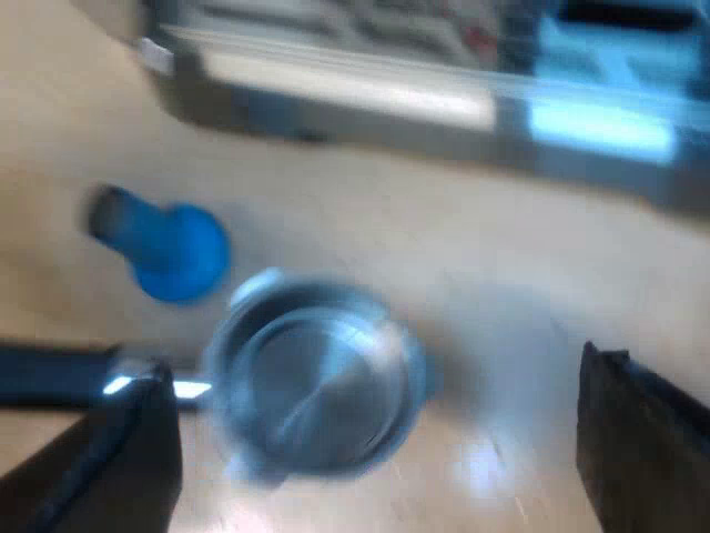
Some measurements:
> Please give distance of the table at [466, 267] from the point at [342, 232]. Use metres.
around 0.064 metres
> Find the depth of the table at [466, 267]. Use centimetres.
around 31.7 centimetres
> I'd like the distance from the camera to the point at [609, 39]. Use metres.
around 0.263 metres
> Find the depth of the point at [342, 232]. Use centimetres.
around 33.5 centimetres
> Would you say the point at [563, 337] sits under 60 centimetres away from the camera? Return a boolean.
true
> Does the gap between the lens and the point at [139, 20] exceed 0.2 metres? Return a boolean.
true
